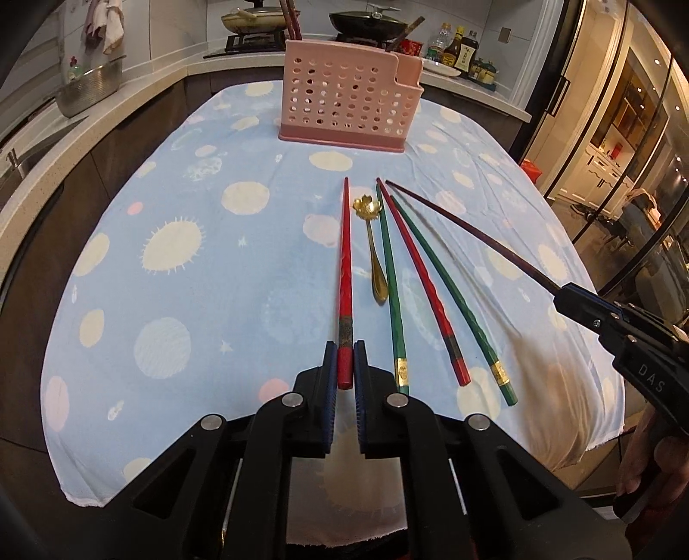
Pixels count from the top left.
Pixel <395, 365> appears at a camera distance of 0.17 meters.
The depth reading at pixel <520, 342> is 0.20 meters.
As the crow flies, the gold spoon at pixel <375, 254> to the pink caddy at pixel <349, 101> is 0.21 meters.
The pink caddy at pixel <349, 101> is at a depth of 0.28 meters.
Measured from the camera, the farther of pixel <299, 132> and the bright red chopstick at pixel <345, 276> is pixel <299, 132>.
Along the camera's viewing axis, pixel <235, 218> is 0.22 meters out.
